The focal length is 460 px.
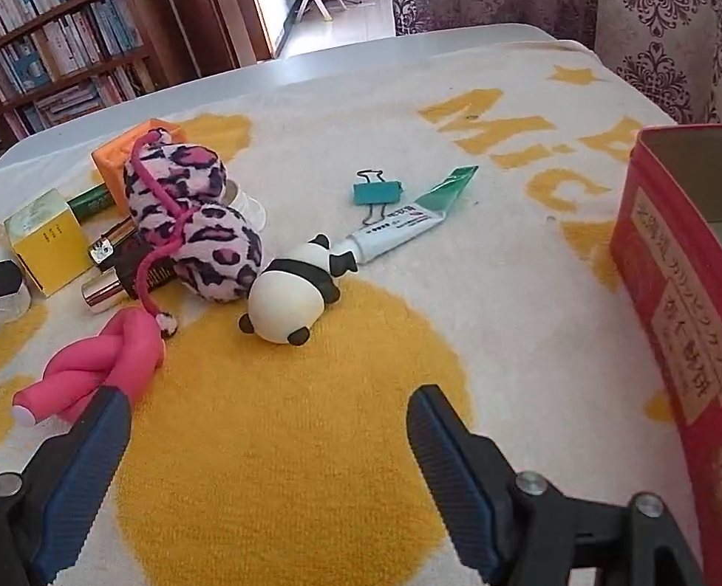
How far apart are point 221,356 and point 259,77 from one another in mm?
386

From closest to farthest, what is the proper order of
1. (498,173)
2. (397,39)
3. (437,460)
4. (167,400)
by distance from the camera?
1. (437,460)
2. (167,400)
3. (498,173)
4. (397,39)

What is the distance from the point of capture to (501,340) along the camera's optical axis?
0.567 ft

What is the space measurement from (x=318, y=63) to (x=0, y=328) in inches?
16.26

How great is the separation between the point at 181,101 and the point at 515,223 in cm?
40.7

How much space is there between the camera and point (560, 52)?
1.234 ft

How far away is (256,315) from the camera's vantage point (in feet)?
0.580

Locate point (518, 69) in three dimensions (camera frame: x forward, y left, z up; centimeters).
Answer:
(35.4, -15.0, 19.4)

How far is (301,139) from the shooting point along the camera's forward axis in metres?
0.315

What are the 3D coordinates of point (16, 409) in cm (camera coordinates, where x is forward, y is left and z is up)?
(12.9, 12.5, -4.6)

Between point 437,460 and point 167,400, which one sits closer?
point 437,460

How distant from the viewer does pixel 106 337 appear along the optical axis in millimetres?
171

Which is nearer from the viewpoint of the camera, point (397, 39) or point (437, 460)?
point (437, 460)

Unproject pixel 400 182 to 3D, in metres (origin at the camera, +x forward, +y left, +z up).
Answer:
(0.242, -0.022, 0.059)

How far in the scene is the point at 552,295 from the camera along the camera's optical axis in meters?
0.184

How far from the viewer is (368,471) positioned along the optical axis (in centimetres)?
14.3

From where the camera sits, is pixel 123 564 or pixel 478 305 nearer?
pixel 123 564

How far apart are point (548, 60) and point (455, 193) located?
0.256 m

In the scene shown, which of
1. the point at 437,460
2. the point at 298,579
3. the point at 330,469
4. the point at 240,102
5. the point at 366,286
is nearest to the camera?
the point at 437,460

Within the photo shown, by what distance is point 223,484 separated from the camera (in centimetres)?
14.4

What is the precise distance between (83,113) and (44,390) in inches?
62.52

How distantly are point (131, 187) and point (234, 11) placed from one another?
1.557m

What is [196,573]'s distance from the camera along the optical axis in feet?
0.395
